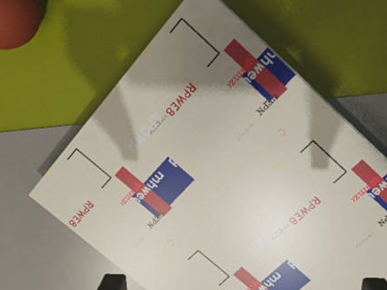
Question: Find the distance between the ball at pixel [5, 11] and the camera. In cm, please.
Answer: It's roughly 15.6 centimeters from the lens.

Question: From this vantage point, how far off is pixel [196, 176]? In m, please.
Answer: Pixel [196, 176] sits about 0.183 meters away.

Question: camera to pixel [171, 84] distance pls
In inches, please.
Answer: About 6.8 inches from the camera.

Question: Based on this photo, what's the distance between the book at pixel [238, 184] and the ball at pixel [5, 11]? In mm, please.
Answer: Close to 138 millimeters.

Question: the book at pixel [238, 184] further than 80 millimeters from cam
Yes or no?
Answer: yes

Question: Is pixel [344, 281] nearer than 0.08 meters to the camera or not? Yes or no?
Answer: no

